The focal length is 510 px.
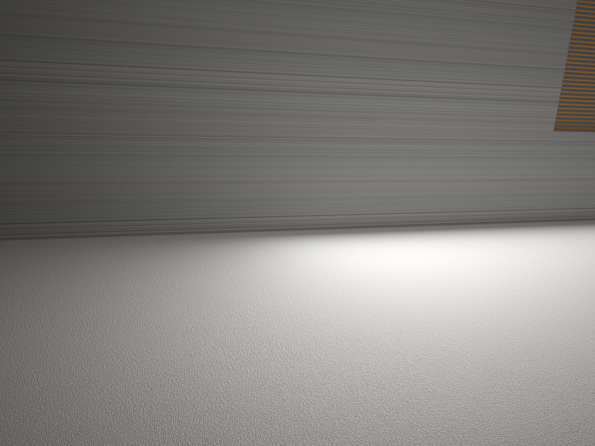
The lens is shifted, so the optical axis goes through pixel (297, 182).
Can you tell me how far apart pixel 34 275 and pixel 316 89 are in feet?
5.88

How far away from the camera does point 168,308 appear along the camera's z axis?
220cm

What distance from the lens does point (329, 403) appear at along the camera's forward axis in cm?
166

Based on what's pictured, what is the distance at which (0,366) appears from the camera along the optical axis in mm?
1744

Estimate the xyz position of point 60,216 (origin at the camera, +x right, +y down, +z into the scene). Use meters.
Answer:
(-1.32, 0.19, 2.85)

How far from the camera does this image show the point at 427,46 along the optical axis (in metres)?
3.16

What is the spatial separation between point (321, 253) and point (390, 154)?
2.73 ft

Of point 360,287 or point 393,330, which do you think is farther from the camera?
point 360,287

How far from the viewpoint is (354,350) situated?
197 cm

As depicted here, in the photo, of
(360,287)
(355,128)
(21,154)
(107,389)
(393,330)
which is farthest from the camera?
(355,128)

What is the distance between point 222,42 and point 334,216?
1.28m

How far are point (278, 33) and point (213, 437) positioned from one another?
83.8 inches

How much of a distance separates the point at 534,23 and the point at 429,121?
0.93m

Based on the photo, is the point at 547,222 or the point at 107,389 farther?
the point at 547,222

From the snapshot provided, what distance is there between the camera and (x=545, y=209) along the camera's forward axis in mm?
3714

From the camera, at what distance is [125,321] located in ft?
6.79

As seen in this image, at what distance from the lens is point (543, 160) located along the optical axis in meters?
3.60

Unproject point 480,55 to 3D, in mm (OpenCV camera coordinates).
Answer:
(1163, -805, 3268)

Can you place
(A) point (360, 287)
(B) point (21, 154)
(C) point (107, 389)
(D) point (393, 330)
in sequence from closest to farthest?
(C) point (107, 389) → (D) point (393, 330) → (A) point (360, 287) → (B) point (21, 154)

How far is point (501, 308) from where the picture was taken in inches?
93.7

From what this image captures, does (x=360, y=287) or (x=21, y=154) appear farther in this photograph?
(x=21, y=154)

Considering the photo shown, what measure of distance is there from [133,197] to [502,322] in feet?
6.64

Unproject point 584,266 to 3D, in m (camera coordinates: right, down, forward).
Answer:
(1.64, 0.49, 2.94)
